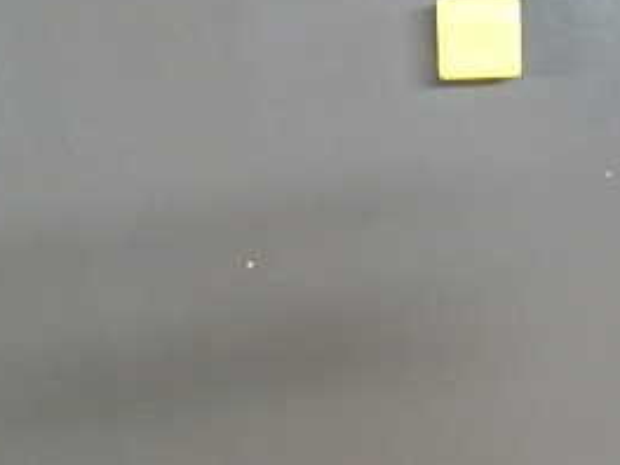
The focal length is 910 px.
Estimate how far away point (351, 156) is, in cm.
60.2
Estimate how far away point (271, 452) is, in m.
0.633
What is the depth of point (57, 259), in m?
0.617
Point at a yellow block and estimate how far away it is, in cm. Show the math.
Position in the image: (477, 22)
Edges: (437, 36), (520, 36)
Size in pixels = 520 - 437 = 83 px
Real size ≈ 4.9 cm
Distance = focal length * real size / size in pixels = 910 * 4.9 / 83 = 53.7 cm
